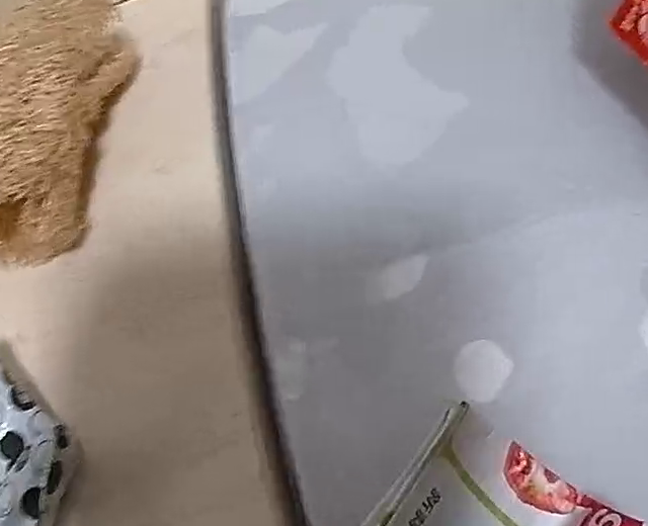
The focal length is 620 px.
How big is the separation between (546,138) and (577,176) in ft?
0.05

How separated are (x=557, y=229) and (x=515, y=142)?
0.03 metres

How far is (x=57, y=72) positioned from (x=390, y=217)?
109mm

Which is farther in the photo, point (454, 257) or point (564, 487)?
point (454, 257)

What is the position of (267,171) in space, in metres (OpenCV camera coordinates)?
(-0.017, -0.026, 0.176)

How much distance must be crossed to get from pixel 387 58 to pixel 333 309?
0.266ft

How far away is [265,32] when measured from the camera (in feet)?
0.66

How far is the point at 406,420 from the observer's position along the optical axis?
13.7 cm

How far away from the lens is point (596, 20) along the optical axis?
0.17 metres

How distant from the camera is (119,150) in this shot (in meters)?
0.20

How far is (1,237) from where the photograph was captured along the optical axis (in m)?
0.17

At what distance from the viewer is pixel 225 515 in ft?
0.45

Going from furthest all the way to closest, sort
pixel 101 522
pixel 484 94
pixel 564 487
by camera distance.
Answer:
pixel 484 94, pixel 101 522, pixel 564 487

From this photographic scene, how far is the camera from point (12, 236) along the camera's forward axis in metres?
0.17

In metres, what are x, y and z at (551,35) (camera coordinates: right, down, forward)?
(0.063, -0.072, 0.173)

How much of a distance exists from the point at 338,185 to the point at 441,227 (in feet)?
0.10

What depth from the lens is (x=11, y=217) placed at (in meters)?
0.16

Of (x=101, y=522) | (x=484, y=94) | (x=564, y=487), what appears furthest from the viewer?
(x=484, y=94)

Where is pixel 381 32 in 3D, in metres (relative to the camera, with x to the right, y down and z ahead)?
(0.014, -0.073, 0.188)

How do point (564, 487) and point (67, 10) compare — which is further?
point (67, 10)

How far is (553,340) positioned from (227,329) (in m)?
0.08

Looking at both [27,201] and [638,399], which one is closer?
[638,399]

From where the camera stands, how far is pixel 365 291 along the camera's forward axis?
0.15 meters
